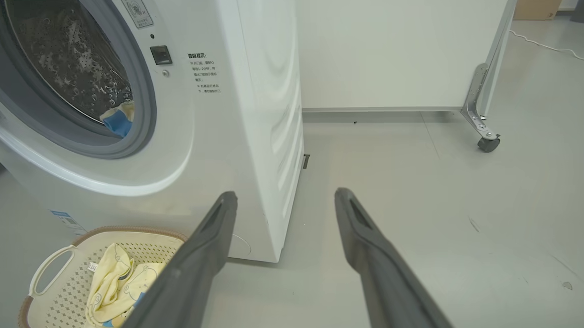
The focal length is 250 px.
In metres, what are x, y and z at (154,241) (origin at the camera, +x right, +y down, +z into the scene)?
(-0.299, 0.169, 0.529)

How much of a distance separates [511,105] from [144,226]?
4.467ft

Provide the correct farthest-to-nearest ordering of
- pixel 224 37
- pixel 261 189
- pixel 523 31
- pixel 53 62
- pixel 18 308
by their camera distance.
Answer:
1. pixel 523 31
2. pixel 18 308
3. pixel 53 62
4. pixel 261 189
5. pixel 224 37

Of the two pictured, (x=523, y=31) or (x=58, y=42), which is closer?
(x=58, y=42)

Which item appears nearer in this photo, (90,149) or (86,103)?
(90,149)

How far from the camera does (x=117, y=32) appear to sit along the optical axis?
28.8 centimetres

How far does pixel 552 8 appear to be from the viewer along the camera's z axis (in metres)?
1.749

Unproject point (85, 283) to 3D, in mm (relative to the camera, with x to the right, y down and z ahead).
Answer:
(-449, 260, 513)

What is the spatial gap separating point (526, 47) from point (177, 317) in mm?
2137

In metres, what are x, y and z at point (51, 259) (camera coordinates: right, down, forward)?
(-0.466, 0.186, 0.451)

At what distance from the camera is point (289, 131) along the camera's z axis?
59.4 centimetres

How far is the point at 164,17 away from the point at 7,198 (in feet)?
3.882

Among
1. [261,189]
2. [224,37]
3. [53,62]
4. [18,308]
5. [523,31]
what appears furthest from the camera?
[523,31]

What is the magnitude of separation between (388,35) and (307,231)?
0.652 metres

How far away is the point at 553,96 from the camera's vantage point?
1.028 m

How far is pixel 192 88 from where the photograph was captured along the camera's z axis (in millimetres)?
300

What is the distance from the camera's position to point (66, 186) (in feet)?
1.634

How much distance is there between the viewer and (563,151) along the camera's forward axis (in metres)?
0.781

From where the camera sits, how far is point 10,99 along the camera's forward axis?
0.392 metres

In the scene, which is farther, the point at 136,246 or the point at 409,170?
the point at 409,170

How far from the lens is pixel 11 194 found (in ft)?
2.909

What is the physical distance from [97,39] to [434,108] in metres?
1.021

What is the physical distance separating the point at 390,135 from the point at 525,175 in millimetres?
406
